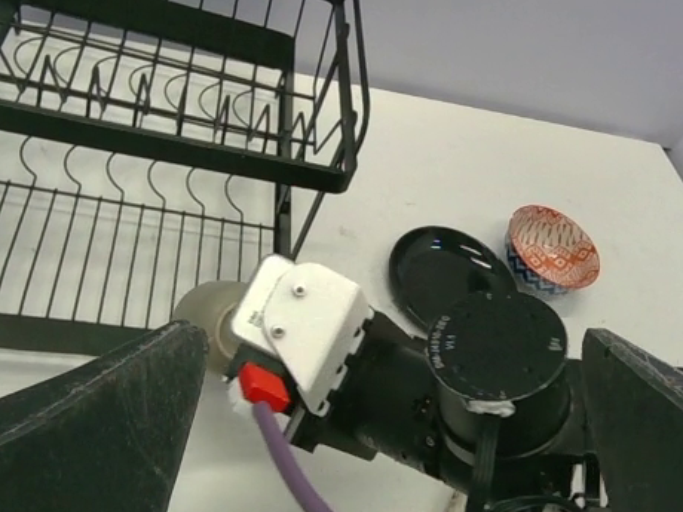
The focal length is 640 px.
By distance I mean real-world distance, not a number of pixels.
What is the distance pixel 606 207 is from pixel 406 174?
0.313 meters

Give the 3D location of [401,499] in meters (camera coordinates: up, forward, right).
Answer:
(-0.200, 0.523, 0.051)

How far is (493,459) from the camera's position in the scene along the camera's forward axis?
26.3cm

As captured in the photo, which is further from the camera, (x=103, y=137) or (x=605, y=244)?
(x=605, y=244)

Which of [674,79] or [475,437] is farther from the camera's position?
[674,79]

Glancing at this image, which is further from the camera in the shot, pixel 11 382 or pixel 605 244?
pixel 605 244

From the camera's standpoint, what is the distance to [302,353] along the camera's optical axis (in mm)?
279

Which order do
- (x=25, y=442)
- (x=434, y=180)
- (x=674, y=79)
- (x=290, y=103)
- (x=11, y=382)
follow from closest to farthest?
(x=25, y=442) → (x=11, y=382) → (x=290, y=103) → (x=434, y=180) → (x=674, y=79)

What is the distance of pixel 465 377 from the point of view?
9.51 inches

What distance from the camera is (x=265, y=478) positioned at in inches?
19.75

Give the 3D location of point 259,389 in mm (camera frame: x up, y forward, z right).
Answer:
(-55, 271, -33)

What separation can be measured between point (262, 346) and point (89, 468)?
0.581 ft

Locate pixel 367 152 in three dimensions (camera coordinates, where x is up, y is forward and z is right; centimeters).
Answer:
(12.5, 77.9, 3.4)

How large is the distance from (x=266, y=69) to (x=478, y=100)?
0.317 m

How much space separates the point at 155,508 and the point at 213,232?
1.666ft

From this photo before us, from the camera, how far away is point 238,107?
742 mm

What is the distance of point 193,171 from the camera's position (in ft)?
2.173

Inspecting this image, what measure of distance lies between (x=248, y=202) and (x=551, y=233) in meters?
0.354

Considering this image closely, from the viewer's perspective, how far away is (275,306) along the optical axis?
280mm

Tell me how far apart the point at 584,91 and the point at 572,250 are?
1.076 feet

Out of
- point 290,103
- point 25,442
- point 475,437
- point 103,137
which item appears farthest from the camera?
point 290,103

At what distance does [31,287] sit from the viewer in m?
0.533

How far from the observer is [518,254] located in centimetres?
67.8
